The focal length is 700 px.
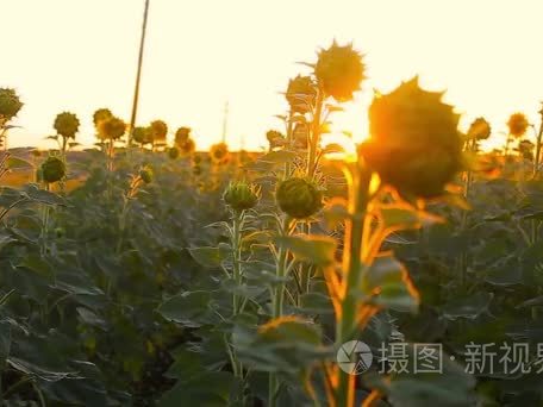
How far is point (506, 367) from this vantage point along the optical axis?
2.45 m

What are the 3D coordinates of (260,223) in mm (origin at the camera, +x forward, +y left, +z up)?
(2380, 39, -67)

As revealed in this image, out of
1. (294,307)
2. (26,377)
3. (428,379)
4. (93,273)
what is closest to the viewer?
(428,379)

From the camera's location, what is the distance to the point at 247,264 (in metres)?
1.88

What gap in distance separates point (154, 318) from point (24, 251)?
1.20 m

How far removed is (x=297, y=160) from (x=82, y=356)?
0.99 m

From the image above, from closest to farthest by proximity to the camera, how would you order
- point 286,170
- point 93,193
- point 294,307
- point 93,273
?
point 294,307, point 286,170, point 93,273, point 93,193

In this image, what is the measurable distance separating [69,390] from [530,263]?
173 cm

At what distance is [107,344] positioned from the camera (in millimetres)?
3677

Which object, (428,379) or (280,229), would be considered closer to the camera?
(428,379)

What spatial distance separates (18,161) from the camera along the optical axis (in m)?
2.25

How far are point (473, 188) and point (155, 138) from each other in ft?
9.31

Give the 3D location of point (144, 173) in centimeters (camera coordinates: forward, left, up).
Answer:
(435, 80, 19)

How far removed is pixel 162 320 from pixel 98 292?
72.9 inches

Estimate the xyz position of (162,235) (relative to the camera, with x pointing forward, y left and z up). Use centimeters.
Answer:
(406, 64, -19)

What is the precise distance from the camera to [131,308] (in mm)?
3548

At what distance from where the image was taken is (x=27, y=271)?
7.06 feet

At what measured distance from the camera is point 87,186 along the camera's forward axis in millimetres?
4545

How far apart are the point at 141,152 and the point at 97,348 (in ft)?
6.58

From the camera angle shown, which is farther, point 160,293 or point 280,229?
point 160,293

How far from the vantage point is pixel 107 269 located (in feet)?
11.4

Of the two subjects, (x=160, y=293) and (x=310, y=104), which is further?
(x=160, y=293)

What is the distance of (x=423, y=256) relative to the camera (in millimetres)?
4588
